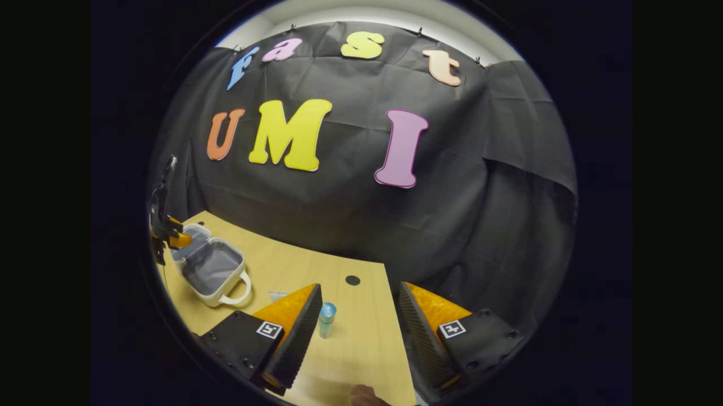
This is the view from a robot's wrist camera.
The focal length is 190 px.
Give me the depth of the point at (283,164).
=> 25.7 inches
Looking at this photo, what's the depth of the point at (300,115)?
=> 22.7 inches
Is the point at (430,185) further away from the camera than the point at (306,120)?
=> yes
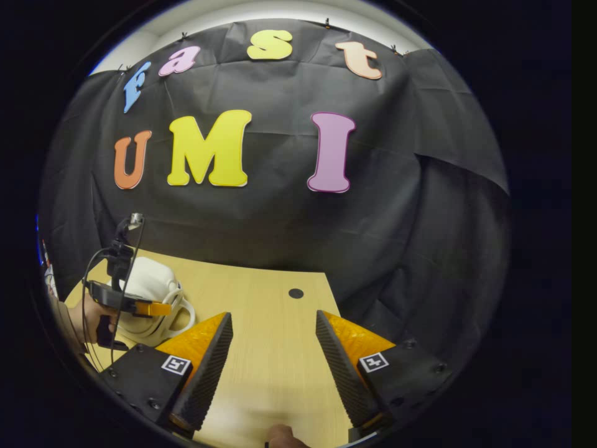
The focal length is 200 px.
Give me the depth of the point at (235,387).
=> 12.1 inches
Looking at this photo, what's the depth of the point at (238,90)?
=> 22.6 inches
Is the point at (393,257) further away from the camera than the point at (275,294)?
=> yes
